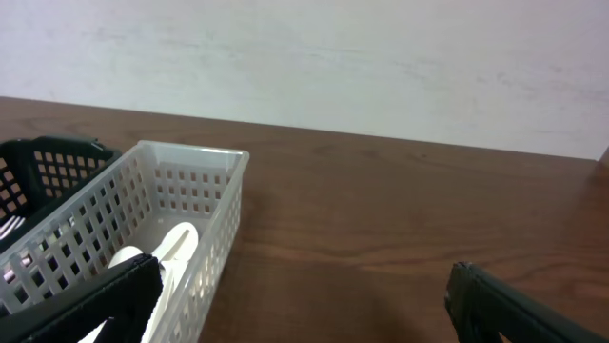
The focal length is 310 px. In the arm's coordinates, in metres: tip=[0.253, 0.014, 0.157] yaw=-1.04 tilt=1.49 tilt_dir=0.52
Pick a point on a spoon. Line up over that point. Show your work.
Spoon: pixel (167, 245)
Spot straight below the gripper: below the image
Error right in the image: about -0.133 m
Error up in the image: about 0.171 m
Image right, in the arm's axes = (cos(yaw), sin(yaw)) = (cos(-1.04), sin(-1.04)) = (0.506, -0.862)
Image up, in the arm's axes = (-sin(yaw), cos(yaw)) = (0.862, 0.506)
Move = error right * image right + error up * image up = -0.133 * (0.506, -0.862) + 0.171 * (0.862, 0.506) = (0.080, 0.201) m
New position = tip + move = (0.253, 0.014) + (0.080, 0.201) = (0.333, 0.215) m
Distance to move = sqrt(0.080^2 + 0.201^2) = 0.216 m
Lined up already (within 0.02 m)? 0.216 >= 0.02, so no
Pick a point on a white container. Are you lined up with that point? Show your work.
White container: pixel (195, 206)
Spot straight below the gripper: below the image
Error right in the image: about -0.123 m
Error up in the image: about 0.235 m
Image right, in the arm's axes = (cos(yaw), sin(yaw)) = (cos(-1.04), sin(-1.04)) = (0.506, -0.862)
Image up, in the arm's axes = (-sin(yaw), cos(yaw)) = (0.862, 0.506)
Move = error right * image right + error up * image up = -0.123 * (0.506, -0.862) + 0.235 * (0.862, 0.506) = (0.140, 0.225) m
New position = tip + move = (0.253, 0.014) + (0.140, 0.225) = (0.393, 0.239) m
Distance to move = sqrt(0.140^2 + 0.225^2) = 0.265 m
Lined up (within 0.02 m)? 0.265 >= 0.02, so no
